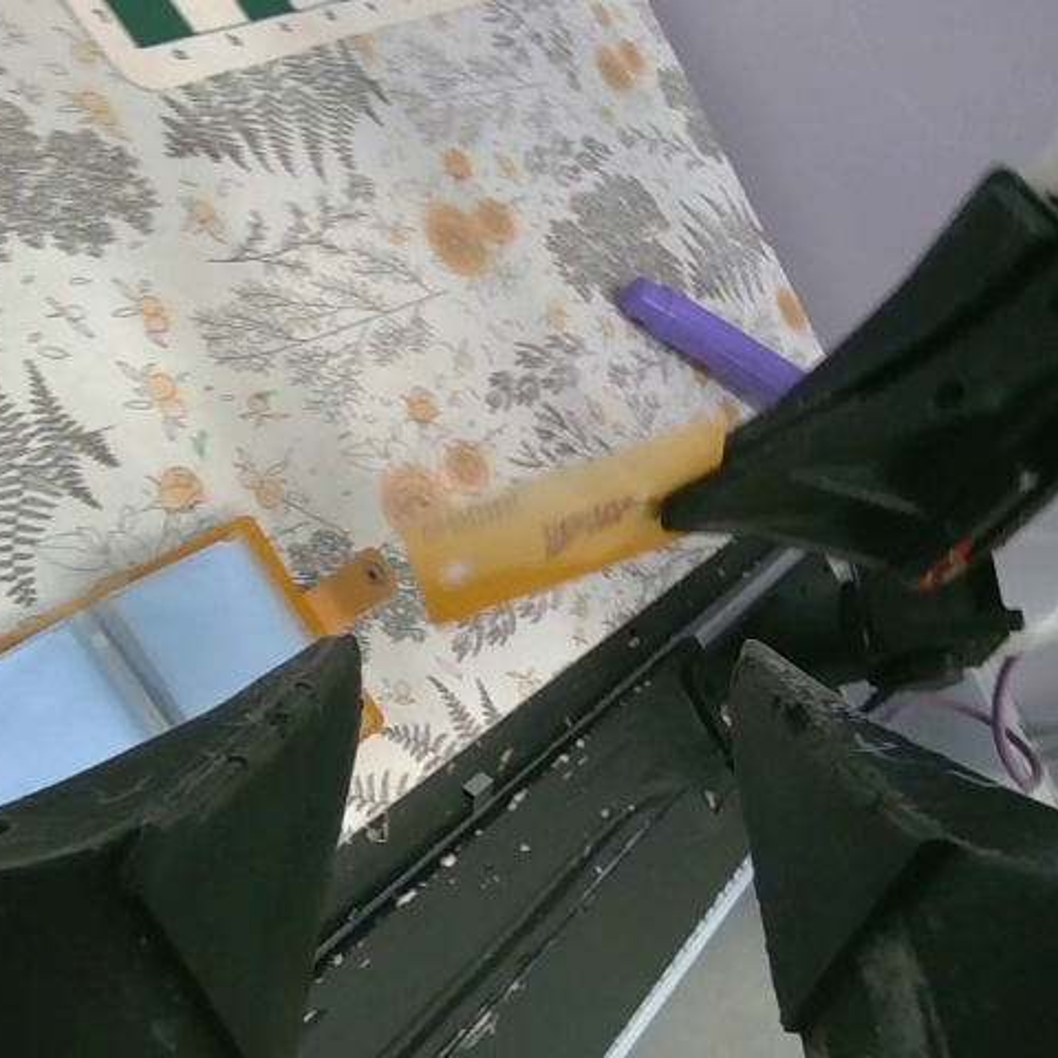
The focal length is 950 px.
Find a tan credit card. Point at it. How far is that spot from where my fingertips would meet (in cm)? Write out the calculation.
Where the fingertips would meet: pixel (539, 659), depth ≈ 14.9 cm
Tan credit card: pixel (571, 523), depth ≈ 24.2 cm
Ahead = object depth − fingertip depth = 24.2 − 14.9 = 9.3 cm
Right of the fingertips ≈ 0.7 cm
Down from the fingertips ≈ -2.3 cm
Total distance = √(ahead² + right² + down²) = √(9.3² + 0.7² + (-2.3)²) = 9.6 cm
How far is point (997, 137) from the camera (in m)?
0.703
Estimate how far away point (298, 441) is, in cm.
42.0
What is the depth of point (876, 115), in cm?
74.5
